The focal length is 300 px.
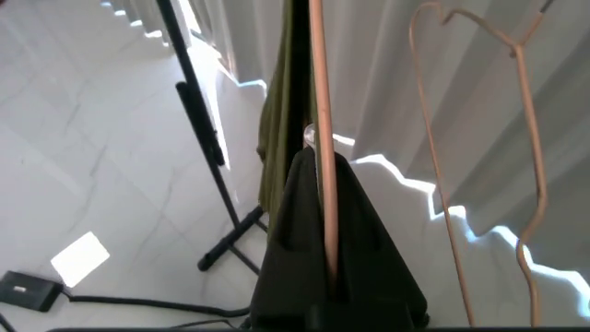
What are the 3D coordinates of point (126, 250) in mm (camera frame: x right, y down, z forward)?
(-654, 333, 1156)

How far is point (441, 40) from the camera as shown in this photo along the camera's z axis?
2.728 feet

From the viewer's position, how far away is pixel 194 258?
1.139 meters

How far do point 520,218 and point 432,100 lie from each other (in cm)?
52.8

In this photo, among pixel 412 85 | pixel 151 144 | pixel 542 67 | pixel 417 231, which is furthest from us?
pixel 151 144

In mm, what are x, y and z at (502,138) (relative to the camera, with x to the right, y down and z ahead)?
(611, -78, 859)

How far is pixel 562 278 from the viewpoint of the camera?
1072 mm

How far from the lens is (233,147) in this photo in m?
1.445

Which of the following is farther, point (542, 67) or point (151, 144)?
point (151, 144)

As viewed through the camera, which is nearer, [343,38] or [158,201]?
[343,38]

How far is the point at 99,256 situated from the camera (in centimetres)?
113.8

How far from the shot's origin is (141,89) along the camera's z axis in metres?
1.669

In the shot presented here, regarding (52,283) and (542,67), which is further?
(52,283)

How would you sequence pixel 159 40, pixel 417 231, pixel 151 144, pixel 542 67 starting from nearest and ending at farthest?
pixel 542 67 → pixel 417 231 → pixel 151 144 → pixel 159 40

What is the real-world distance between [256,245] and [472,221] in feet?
2.811

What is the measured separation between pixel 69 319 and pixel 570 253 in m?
1.720

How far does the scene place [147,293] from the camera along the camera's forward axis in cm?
106.6

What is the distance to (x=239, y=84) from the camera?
168.4 cm

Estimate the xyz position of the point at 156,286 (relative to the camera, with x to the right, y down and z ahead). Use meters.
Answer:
(-0.503, 0.443, 1.081)

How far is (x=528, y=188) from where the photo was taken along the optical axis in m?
0.912

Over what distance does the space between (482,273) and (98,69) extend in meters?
2.220

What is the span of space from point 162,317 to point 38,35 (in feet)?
6.844

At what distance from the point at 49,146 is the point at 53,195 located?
0.312m
